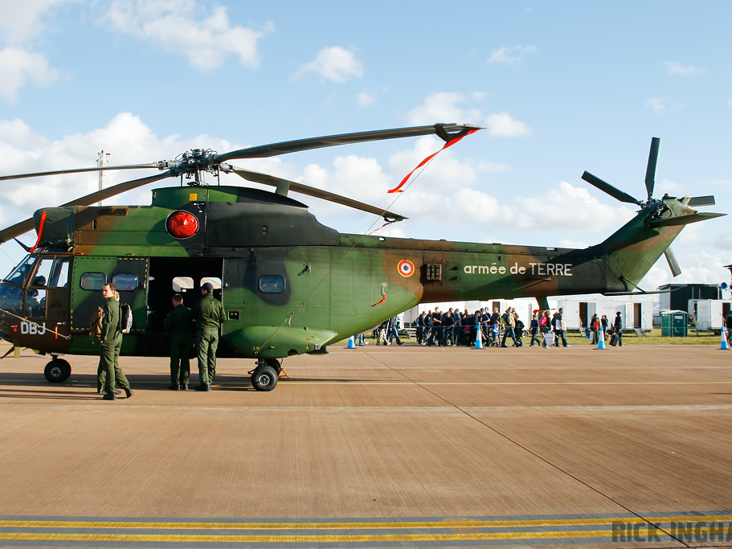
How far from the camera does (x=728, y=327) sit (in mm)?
27941

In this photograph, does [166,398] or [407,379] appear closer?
[166,398]

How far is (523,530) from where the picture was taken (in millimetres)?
4106

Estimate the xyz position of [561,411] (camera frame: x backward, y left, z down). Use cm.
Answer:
(-890, -294, 206)

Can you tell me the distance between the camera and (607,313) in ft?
136

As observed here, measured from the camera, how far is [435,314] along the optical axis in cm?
2878

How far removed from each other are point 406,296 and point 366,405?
3.26 m

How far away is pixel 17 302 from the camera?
10.7 metres

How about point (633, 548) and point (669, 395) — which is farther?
point (669, 395)

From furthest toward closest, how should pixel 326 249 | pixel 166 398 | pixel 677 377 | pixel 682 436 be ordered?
1. pixel 677 377
2. pixel 326 249
3. pixel 166 398
4. pixel 682 436

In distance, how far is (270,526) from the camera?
4083mm

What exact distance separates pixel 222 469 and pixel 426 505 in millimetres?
1999

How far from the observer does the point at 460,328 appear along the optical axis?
27110mm

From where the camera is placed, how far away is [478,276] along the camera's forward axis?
12.2m

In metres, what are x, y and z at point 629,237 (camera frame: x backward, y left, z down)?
(-13.02, -5.80, -0.81)

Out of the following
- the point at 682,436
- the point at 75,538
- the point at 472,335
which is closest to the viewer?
the point at 75,538

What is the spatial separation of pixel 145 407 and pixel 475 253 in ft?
23.1

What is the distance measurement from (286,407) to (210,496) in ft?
13.5

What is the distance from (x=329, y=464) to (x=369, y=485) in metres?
0.75

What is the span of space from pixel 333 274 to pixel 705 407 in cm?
666

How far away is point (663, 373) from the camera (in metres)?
14.5

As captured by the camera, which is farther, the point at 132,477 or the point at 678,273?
the point at 678,273

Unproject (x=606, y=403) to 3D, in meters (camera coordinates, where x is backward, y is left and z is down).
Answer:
(-9.63, -3.91, 2.11)
